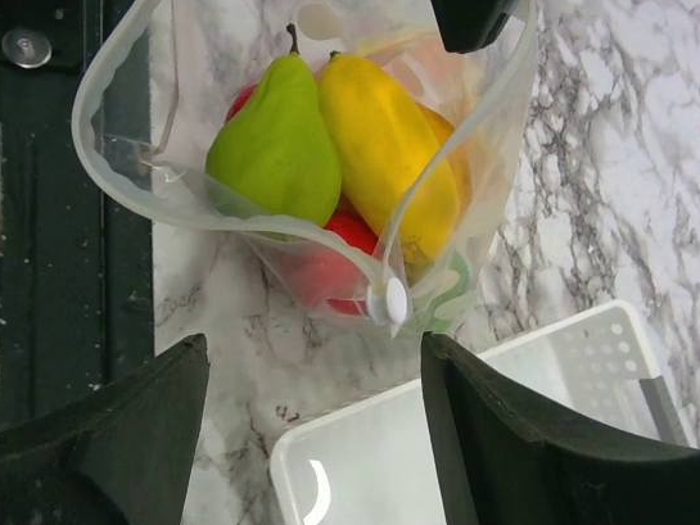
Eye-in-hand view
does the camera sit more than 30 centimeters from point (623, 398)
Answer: Yes
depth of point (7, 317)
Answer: 30.9 centimeters
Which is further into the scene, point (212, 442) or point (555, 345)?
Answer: Point (555, 345)
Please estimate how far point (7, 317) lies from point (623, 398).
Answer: 44.6 centimeters
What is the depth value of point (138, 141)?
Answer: 36.4 centimeters
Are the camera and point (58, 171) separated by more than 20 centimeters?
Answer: Yes
